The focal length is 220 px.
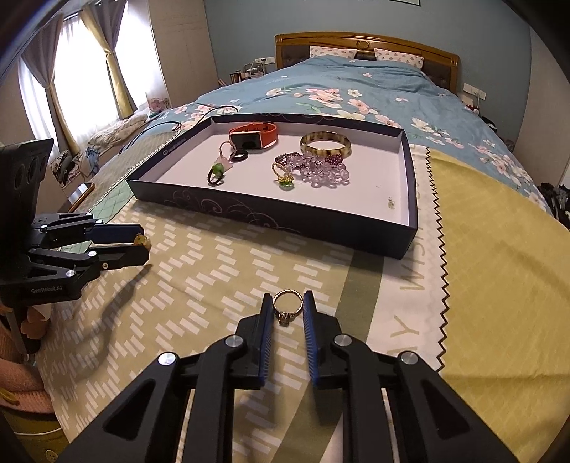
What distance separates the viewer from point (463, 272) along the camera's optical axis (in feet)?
0.412

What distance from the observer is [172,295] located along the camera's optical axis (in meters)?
0.139

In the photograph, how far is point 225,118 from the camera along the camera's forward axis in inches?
11.79

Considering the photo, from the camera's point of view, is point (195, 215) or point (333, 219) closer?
point (333, 219)

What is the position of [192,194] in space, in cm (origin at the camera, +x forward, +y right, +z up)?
(17.3, -8.1, 4.5)

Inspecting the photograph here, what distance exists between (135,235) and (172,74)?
8.504ft

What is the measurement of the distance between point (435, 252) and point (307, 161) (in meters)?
0.153

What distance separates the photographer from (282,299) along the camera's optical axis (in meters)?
0.132

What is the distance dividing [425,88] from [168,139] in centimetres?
165.9

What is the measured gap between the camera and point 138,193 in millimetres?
212

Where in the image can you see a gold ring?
[288,307]

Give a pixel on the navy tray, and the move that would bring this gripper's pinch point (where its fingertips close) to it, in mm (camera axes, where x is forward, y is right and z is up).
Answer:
(271,217), offset (29, -12, 58)

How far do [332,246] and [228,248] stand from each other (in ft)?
0.251

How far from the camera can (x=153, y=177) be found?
0.782 feet

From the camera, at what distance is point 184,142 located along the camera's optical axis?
0.272 meters

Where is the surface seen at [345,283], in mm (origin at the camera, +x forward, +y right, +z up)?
(134, 37, -23)

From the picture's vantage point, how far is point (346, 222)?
0.134 meters

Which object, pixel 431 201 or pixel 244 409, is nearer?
pixel 244 409

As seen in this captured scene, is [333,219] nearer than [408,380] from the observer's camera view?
No
